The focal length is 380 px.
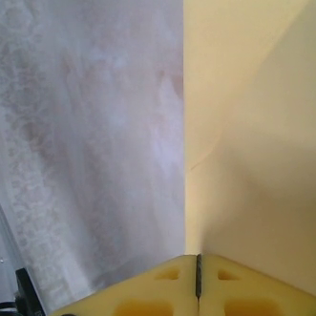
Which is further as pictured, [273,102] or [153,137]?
[153,137]

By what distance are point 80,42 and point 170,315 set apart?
0.389ft

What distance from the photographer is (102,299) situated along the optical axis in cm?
7.3

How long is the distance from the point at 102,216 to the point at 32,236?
21.5cm

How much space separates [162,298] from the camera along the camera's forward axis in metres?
0.072

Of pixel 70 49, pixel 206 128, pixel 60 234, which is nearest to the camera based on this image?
pixel 206 128

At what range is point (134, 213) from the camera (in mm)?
142

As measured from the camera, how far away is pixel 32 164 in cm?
29.5

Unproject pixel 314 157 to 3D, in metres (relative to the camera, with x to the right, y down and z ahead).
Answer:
(0.028, 0.000, 0.064)

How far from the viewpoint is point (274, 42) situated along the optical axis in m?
0.066

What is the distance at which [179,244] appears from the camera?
0.383ft

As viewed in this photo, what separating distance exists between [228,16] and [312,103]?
0.088 feet

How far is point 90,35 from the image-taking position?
143 millimetres

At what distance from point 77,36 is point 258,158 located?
108mm

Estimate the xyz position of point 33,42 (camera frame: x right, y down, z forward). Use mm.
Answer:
(-71, -66, 219)

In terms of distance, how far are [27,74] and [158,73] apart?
6.69 inches

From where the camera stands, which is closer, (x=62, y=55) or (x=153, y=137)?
(x=153, y=137)

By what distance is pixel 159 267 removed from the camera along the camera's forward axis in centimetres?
8.5

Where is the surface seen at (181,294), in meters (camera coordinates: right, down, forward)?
(0.005, 0.026, 0.072)

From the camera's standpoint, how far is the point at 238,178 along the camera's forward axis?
8.4 centimetres

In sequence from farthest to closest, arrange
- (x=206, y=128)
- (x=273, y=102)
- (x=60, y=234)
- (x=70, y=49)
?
1. (x=60, y=234)
2. (x=70, y=49)
3. (x=206, y=128)
4. (x=273, y=102)

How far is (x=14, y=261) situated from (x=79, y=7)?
43.8 cm

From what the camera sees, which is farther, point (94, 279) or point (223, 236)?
point (94, 279)
